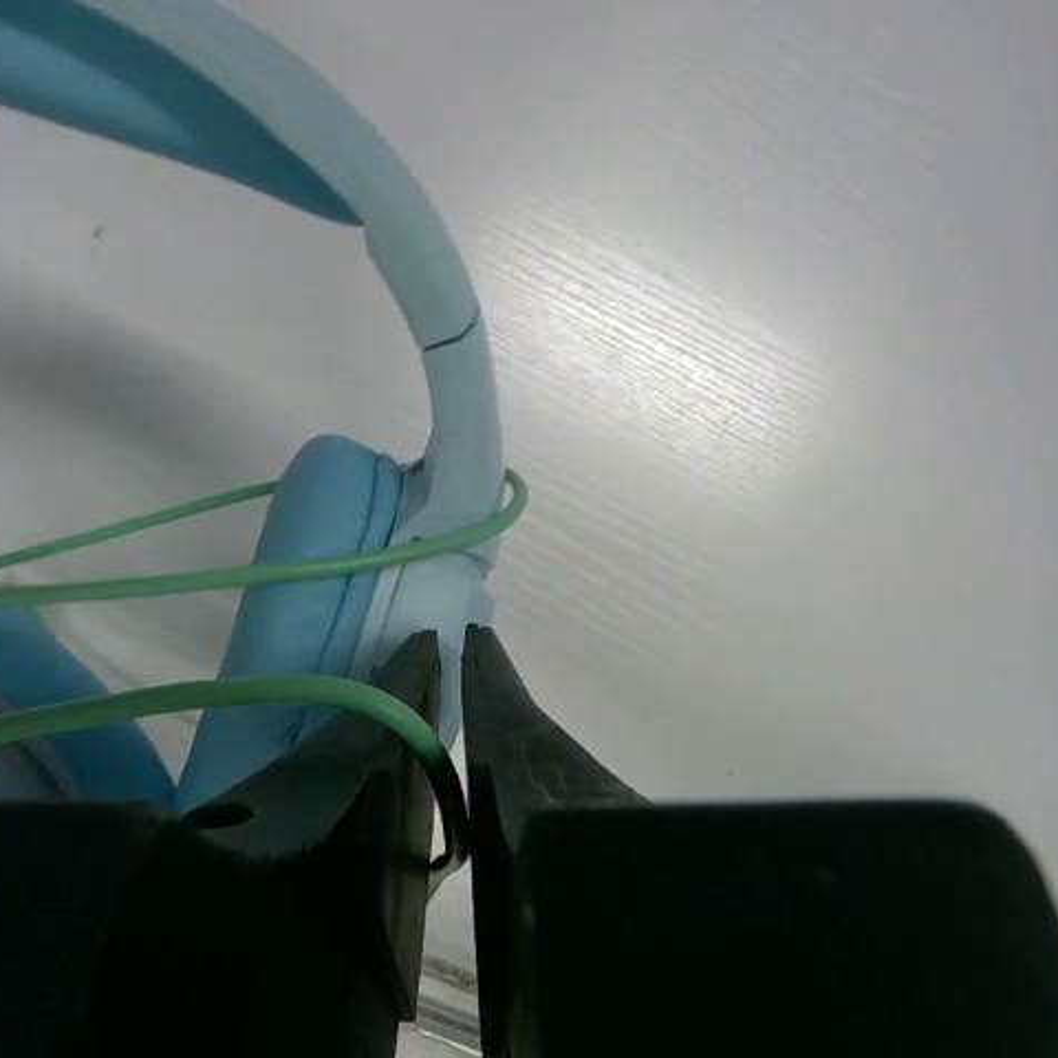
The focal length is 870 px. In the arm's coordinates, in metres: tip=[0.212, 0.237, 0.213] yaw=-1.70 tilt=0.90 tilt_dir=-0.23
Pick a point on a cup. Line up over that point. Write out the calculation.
Cup: at (314, 598)
Spot straight below the gripper: (411, 595)
Gap right in the image ≈ -0.023 m
Gap up in the image ≈ 0.009 m
Image right, in the arm's axes = (cos(yaw), sin(yaw)) = (cos(-1.70), sin(-1.70)) = (-0.129, -0.992)
Image up, in the arm's axes = (-sin(yaw), cos(yaw)) = (0.992, -0.129)
Move = gap right × image right + gap up × image up = -0.023 × (-0.129, -0.992) + 0.009 × (0.992, -0.129) = (0.012, 0.022) m
Target = tip + move = (0.212, 0.237) + (0.012, 0.022) = (0.224, 0.259) m
Distance to move = √(0.012² + 0.022²) = 0.025 m
Lined up to begin with (within 0.02 m)? 0.025 ≥ 0.02, so no
